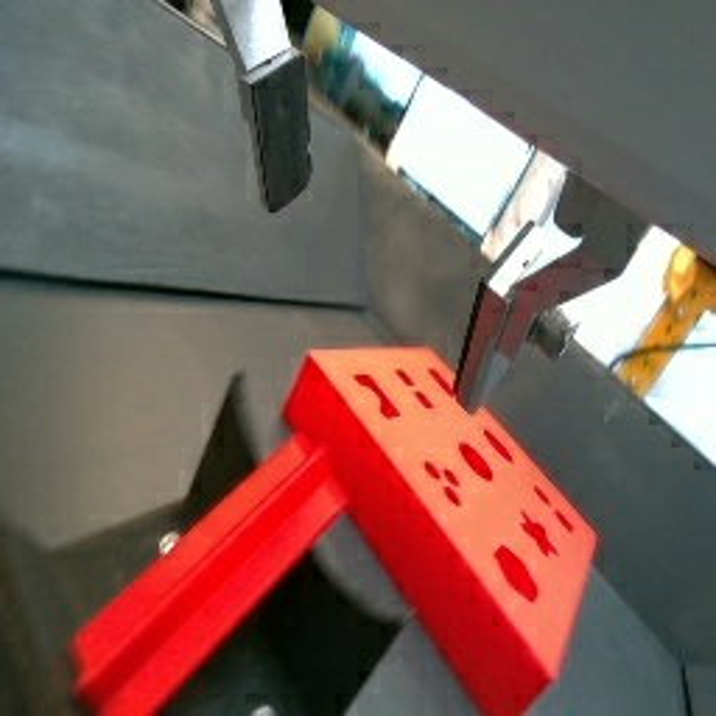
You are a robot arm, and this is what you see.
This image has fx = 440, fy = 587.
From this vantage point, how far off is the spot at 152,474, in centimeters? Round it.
25
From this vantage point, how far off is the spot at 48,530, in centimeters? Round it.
20
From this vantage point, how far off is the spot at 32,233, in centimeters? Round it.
30
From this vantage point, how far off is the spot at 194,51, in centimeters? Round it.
43
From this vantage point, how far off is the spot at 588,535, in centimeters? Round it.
42
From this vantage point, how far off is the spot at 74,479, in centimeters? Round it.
22
